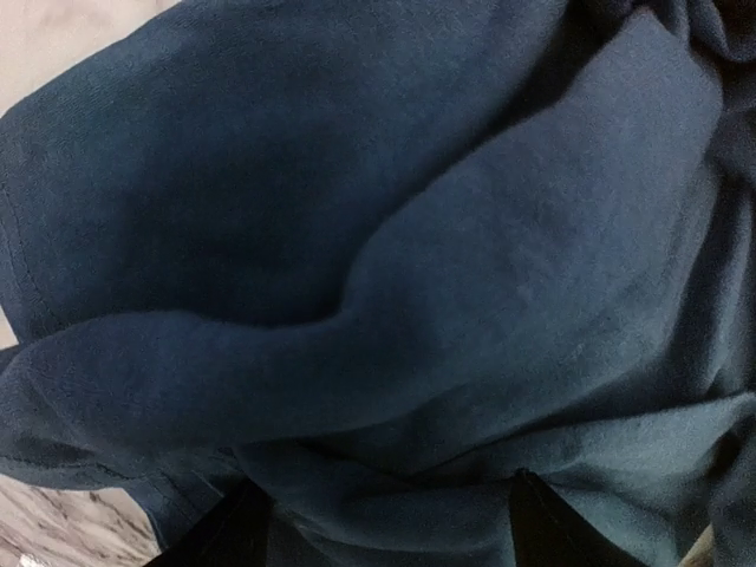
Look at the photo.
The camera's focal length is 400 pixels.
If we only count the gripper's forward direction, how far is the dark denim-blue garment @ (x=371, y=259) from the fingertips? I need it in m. approx. 0.010 meters
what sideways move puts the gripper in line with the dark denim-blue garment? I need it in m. 0.004 meters left
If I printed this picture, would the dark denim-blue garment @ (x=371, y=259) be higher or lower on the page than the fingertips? higher
